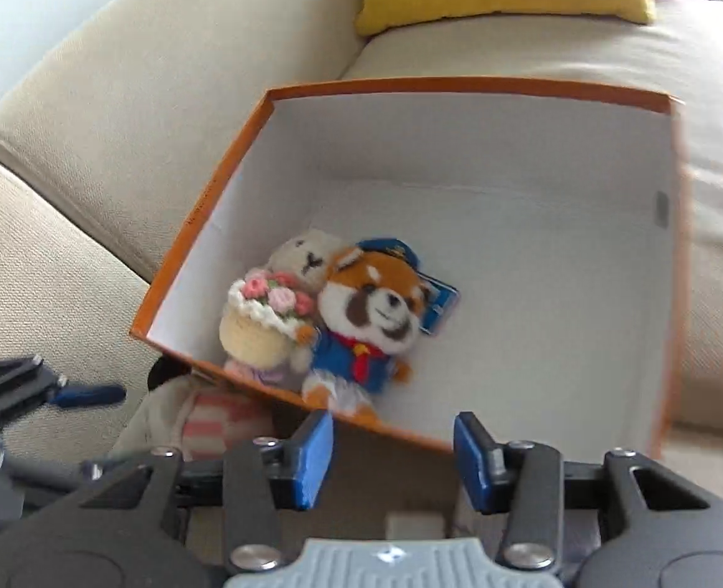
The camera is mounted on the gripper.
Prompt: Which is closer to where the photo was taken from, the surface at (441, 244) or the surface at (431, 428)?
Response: The surface at (431, 428)

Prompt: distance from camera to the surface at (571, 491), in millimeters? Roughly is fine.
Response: 83 mm

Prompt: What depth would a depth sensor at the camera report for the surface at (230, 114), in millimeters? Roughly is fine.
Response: 509 mm

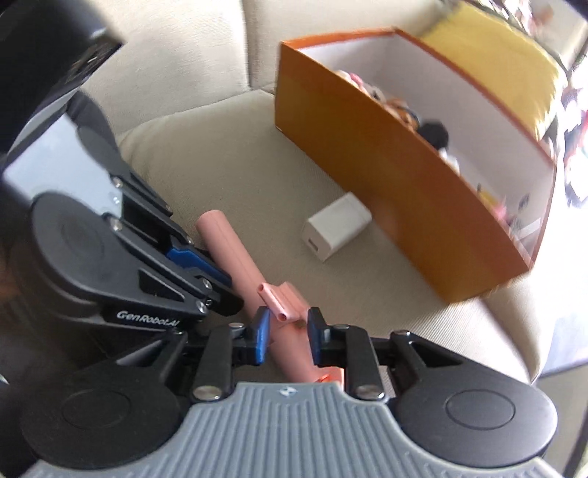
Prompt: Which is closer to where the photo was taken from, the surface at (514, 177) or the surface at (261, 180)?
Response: The surface at (261, 180)

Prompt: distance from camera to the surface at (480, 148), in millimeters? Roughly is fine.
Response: 316 mm

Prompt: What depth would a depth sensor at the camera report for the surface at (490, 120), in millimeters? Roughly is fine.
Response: 284 mm

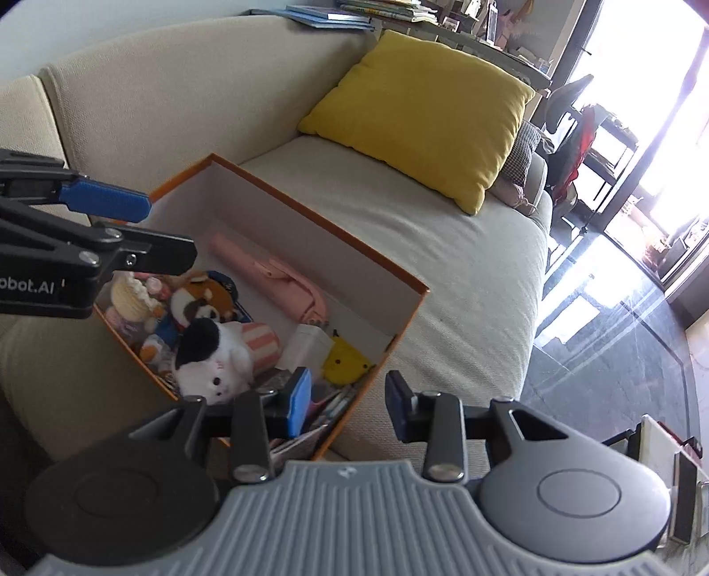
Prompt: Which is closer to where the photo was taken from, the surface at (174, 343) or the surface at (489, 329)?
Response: The surface at (174, 343)

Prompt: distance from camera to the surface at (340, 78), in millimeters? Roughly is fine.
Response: 598 mm

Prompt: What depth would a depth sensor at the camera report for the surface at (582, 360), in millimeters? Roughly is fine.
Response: 1165 mm

